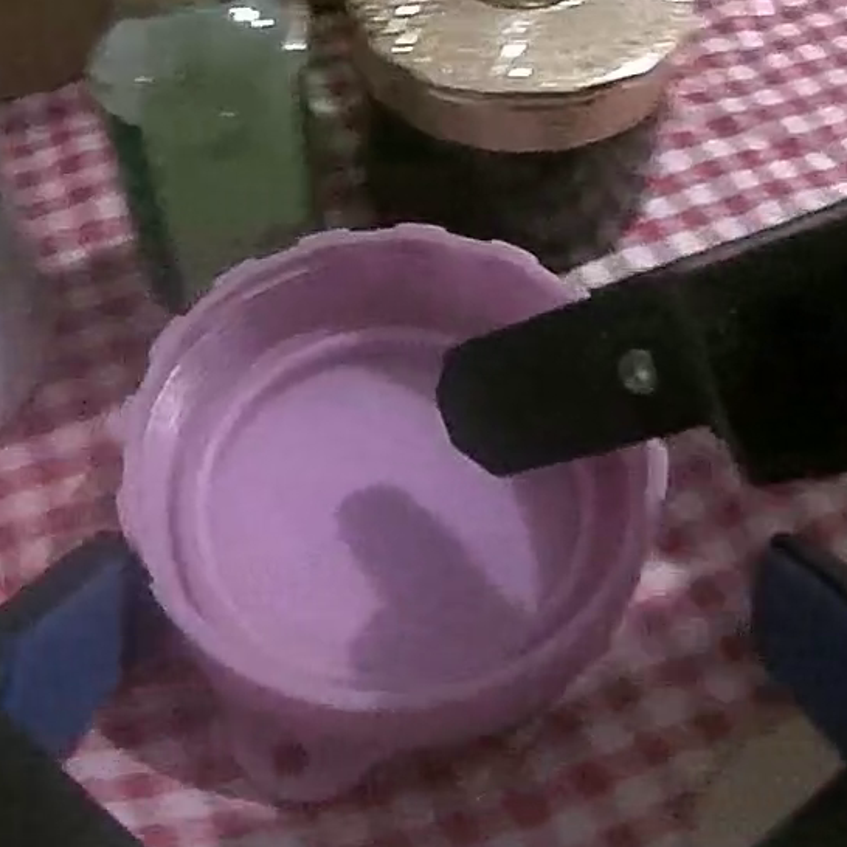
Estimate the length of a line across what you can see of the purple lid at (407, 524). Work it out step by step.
Physical size ≈ 6.7 cm
Opposite edges: (268, 259), (513, 724)
Apparent size = sqrt((513 - 268)^2 + (724 - 259)^2) = 526 px
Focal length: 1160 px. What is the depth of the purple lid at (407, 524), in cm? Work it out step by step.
Distance = focal length * physical size / apparent size = 1160 * 6.7 / 526 = 14.8 cm
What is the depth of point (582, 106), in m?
0.170
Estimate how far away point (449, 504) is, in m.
0.145
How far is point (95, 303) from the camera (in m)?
0.191
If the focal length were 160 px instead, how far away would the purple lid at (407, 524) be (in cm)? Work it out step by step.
Distance = focal length * physical size / apparent size = 160 * 6.7 / 526 = 2.0 cm
